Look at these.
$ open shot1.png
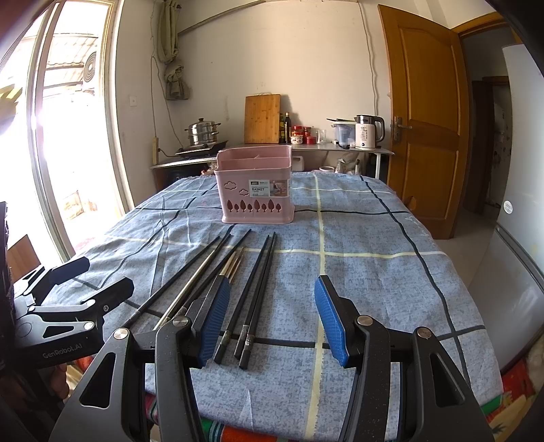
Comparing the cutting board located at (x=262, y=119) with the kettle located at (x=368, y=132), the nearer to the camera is the kettle.
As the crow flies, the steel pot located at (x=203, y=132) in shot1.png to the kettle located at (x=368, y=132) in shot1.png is 1.22 metres.
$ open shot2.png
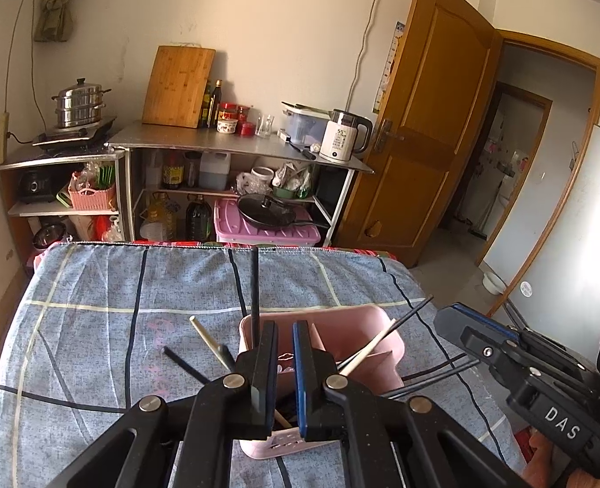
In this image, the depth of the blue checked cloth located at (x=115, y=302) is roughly 0.33 metres.
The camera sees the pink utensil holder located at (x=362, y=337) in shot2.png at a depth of 0.28 metres.
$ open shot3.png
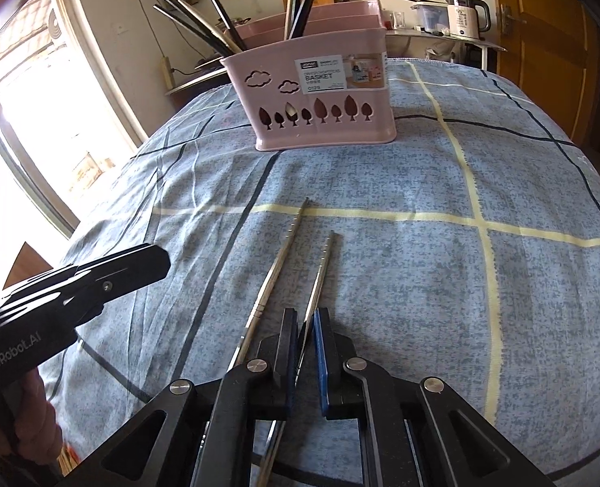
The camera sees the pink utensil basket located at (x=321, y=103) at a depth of 0.20 metres.
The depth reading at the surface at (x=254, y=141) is 0.27 metres.
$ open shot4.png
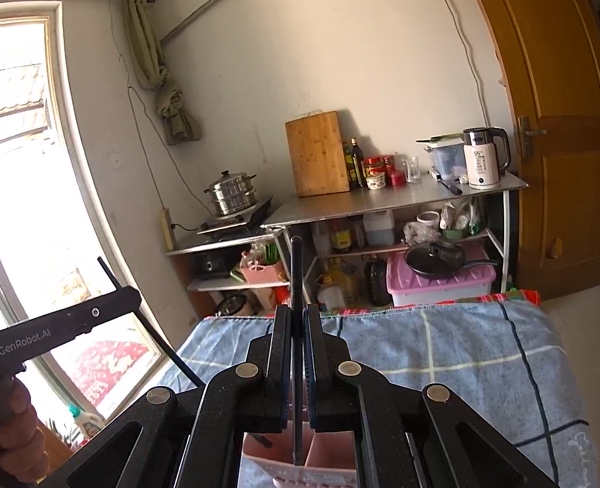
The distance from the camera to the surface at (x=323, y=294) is 1.57 metres.
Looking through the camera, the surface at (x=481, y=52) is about 1.03 metres away.
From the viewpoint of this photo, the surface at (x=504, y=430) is 0.24 metres away.
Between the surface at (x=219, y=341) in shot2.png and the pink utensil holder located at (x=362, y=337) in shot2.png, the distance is 0.19 metres.
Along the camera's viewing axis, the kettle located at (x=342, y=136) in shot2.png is 1.14 metres out.
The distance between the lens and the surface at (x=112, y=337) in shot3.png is 0.15 metres.
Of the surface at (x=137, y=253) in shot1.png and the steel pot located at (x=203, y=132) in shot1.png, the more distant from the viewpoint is the steel pot located at (x=203, y=132) in shot1.png.
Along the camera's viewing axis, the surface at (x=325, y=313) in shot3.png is 0.11 metres out.
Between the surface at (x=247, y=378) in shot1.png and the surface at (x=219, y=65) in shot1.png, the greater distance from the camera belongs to the surface at (x=219, y=65) in shot1.png.
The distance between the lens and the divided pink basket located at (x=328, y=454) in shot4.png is 0.26 metres.
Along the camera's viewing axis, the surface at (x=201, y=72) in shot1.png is 1.49 metres out.
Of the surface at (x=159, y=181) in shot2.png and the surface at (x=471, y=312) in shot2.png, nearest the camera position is the surface at (x=471, y=312) in shot2.png.
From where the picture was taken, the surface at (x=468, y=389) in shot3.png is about 0.08 metres away.
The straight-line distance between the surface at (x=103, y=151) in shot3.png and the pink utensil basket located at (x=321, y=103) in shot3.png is 3.70 metres.
